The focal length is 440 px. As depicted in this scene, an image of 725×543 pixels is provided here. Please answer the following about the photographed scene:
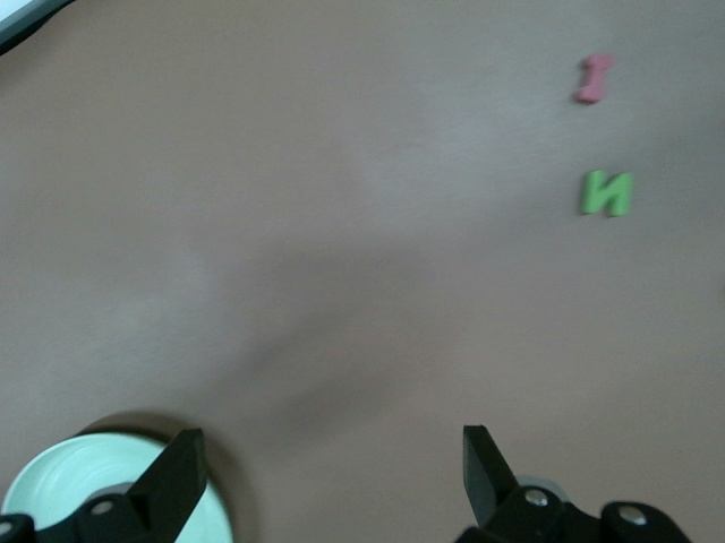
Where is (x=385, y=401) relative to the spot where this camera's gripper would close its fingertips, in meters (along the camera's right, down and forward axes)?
(0.028, 0.045, 0.196)

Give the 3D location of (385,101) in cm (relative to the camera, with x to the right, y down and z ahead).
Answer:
(1.6, -13.0, 33.0)

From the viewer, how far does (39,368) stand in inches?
14.68

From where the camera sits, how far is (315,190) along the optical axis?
34.1cm

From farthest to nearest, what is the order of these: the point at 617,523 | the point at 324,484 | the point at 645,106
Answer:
the point at 324,484, the point at 645,106, the point at 617,523

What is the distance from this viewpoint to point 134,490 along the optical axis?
114mm

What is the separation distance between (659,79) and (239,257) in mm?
343

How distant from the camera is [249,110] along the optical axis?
336 mm

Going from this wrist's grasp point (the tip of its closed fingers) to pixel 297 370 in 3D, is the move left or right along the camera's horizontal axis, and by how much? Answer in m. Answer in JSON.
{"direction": "left", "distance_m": 0.045}

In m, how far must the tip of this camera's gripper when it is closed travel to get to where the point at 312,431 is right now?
0.219

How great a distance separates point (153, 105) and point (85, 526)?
323 millimetres

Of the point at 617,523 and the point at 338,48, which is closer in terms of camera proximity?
the point at 617,523

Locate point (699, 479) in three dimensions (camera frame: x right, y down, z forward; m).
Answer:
(0.273, 0.168, 0.355)

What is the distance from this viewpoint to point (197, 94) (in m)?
0.336

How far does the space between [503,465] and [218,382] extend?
29.7 cm

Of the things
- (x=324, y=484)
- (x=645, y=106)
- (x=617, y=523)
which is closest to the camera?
(x=617, y=523)

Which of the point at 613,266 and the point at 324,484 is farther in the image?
the point at 324,484

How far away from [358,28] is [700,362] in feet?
1.214

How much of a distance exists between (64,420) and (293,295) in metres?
0.234

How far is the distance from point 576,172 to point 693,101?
0.316 ft

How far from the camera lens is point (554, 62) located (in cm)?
32.0

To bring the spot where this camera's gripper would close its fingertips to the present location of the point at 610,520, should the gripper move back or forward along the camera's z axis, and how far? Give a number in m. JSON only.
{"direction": "back", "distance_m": 0.069}

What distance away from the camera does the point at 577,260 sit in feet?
1.107

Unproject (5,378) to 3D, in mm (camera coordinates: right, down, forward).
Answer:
(-311, 91, 376)

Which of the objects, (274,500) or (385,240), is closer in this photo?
(385,240)

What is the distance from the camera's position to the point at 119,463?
1.230ft

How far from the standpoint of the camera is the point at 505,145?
330 mm
